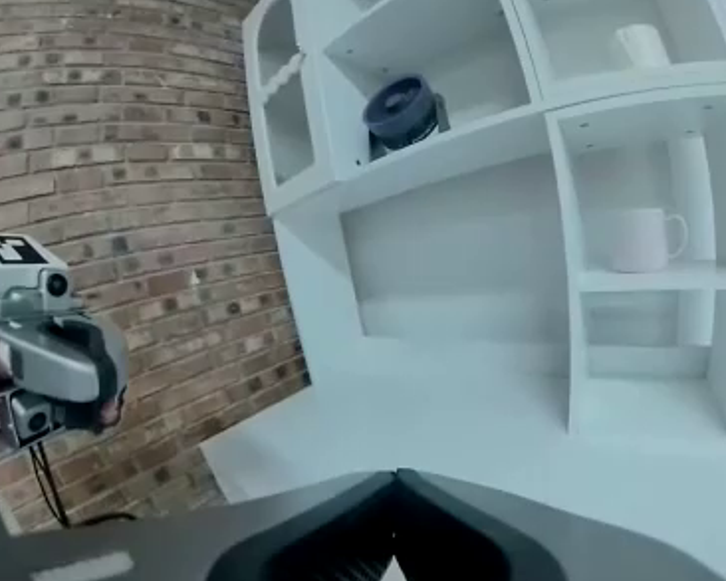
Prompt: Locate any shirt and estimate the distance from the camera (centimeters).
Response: I'd need a view that shows the shirt, and this one doesn't.

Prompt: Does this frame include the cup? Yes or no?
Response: yes

